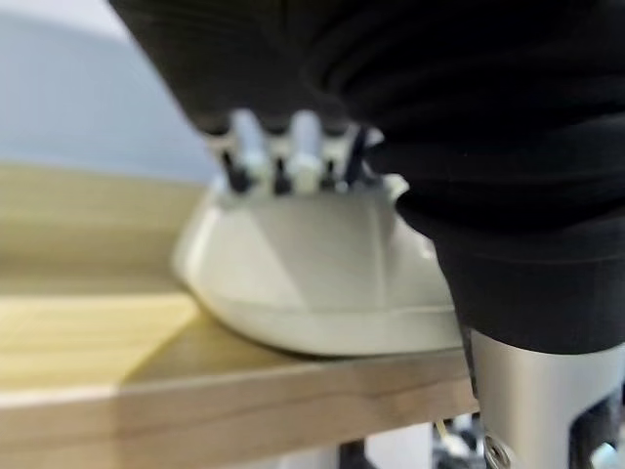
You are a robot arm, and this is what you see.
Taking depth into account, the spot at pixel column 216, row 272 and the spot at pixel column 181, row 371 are forty-four millimetres apart.
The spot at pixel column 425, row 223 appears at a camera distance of seventy-four millimetres.
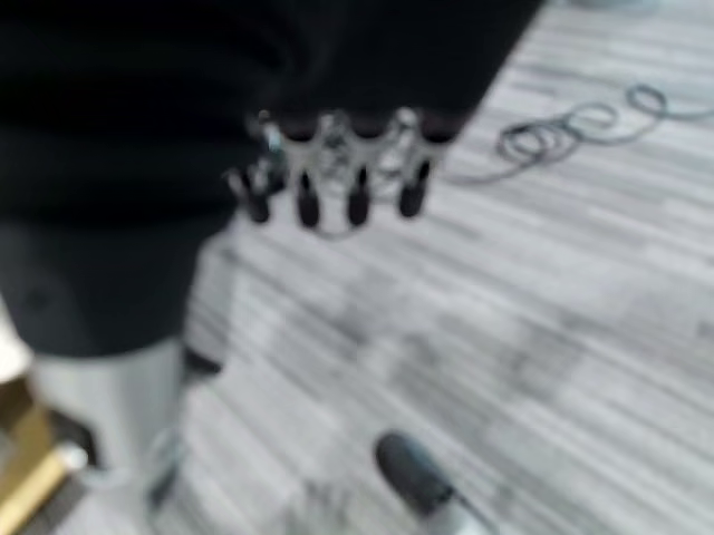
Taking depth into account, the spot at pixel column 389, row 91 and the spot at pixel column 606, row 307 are six hundred sixty-six millimetres apart.
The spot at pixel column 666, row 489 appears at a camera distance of four hundred forty-eight millimetres.
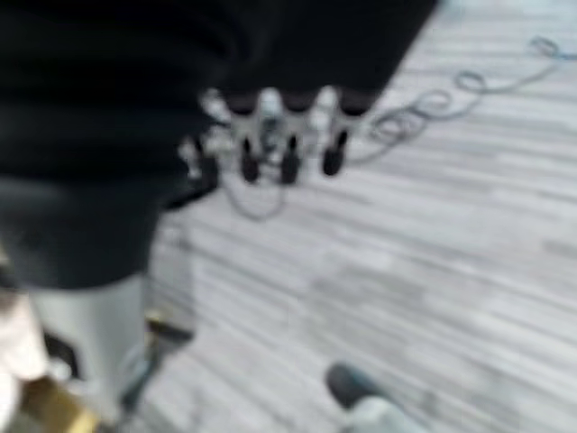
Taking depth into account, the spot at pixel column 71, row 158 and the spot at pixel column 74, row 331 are seventy-eight millimetres apart.
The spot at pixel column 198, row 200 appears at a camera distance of nine hundred fifty-eight millimetres.
